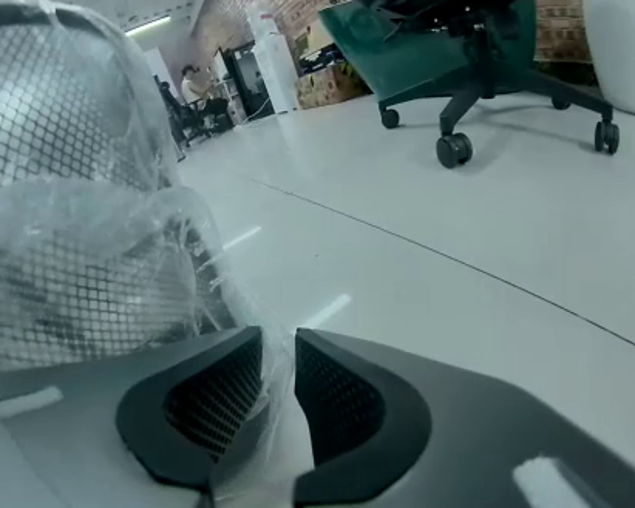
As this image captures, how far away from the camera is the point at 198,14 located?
2.660 m

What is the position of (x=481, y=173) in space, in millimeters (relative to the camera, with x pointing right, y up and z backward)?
(301, 135, -372)

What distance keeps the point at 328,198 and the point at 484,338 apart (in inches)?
13.70

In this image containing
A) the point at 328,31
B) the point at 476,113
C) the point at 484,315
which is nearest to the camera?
the point at 484,315

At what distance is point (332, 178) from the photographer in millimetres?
522

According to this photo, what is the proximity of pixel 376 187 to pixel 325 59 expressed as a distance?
172.9 centimetres

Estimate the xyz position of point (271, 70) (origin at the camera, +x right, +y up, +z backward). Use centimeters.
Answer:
(-43.5, 192.0, -195.9)

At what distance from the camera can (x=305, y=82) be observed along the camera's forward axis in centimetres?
176.4

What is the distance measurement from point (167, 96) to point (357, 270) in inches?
159.62

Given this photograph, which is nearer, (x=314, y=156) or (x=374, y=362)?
(x=374, y=362)

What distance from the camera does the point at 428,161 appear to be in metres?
0.461

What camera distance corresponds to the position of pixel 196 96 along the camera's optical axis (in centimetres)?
280.0

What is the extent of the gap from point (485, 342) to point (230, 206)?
56.8 cm

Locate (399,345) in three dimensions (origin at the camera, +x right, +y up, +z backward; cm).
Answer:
(7.6, -8.4, -21.0)

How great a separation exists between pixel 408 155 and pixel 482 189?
0.219 metres

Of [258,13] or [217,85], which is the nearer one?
[258,13]

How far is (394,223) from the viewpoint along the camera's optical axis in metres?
0.342

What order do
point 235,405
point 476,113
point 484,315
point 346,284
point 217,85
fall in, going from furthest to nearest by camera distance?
point 217,85, point 476,113, point 346,284, point 484,315, point 235,405

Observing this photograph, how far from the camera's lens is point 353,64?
3.755ft

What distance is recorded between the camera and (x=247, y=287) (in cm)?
31.5

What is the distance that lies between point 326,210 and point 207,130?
12.634 feet

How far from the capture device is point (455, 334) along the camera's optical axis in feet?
0.657

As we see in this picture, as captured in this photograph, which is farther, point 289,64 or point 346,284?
point 289,64
